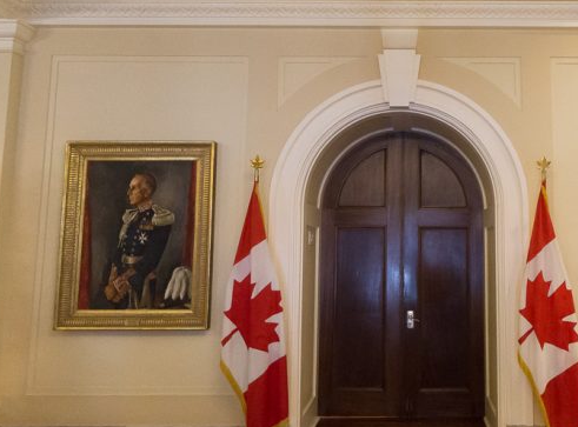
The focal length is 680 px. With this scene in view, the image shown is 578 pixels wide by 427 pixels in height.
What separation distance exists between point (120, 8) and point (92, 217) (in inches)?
70.3

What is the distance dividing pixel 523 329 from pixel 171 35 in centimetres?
383

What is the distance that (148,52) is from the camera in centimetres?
597

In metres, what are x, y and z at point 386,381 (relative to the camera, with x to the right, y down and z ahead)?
(0.99, 1.65, 6.88)

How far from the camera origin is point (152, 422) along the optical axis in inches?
233

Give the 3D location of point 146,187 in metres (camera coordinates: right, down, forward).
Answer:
(-1.15, -0.24, 5.88)

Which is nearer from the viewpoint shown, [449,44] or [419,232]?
[449,44]

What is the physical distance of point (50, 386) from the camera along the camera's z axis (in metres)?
6.04

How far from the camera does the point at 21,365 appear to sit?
6065 mm

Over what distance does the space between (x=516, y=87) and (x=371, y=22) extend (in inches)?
53.8

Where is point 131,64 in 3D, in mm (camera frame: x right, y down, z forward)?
(-1337, -1303, 5995)

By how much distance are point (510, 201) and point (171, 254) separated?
2.83m

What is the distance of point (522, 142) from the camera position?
547 cm

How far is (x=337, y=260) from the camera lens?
274 inches

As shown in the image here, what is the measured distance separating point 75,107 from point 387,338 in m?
3.62

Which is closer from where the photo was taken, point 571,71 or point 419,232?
point 571,71

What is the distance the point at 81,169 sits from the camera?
598 cm

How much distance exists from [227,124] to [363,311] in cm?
241

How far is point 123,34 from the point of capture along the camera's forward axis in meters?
6.01

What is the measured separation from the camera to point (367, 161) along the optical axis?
6.91 meters

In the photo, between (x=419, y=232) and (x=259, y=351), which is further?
(x=419, y=232)
